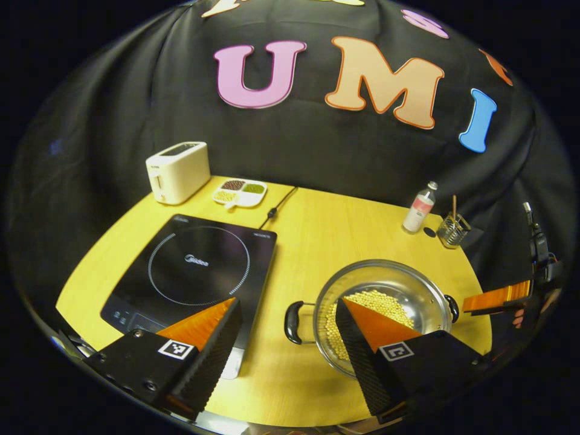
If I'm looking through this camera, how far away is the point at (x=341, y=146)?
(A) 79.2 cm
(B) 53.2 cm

B

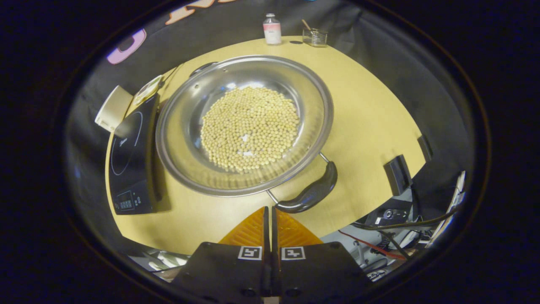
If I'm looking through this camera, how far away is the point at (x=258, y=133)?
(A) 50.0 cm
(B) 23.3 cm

B

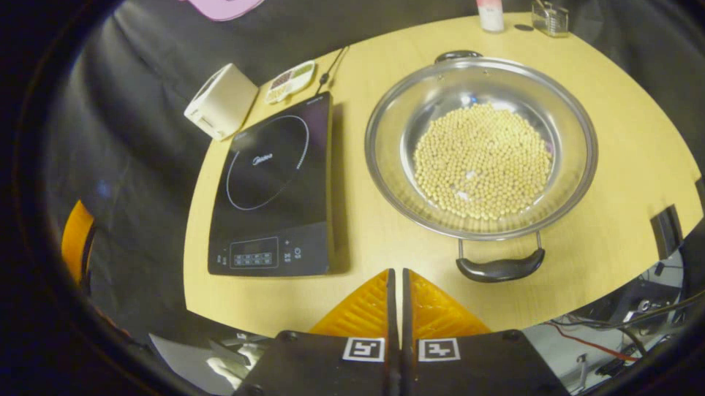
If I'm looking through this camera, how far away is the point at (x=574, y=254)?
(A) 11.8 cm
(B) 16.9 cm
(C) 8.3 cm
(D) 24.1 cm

B

